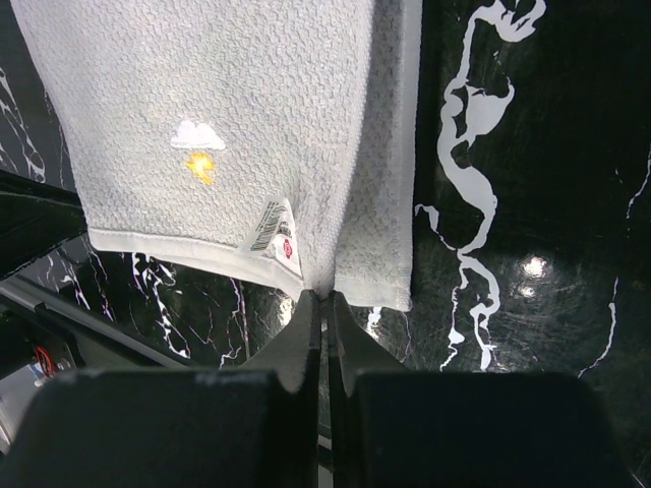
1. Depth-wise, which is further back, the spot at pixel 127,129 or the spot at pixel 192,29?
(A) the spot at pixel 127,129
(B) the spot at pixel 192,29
(A) the spot at pixel 127,129
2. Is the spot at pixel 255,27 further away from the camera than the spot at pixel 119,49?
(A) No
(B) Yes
(A) No
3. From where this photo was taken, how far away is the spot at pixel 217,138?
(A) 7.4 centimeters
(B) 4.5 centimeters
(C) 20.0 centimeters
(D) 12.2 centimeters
(C) 20.0 centimeters
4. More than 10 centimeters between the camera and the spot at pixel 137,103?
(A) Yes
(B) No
(A) Yes
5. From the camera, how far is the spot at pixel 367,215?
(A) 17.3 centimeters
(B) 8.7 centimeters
(A) 17.3 centimeters
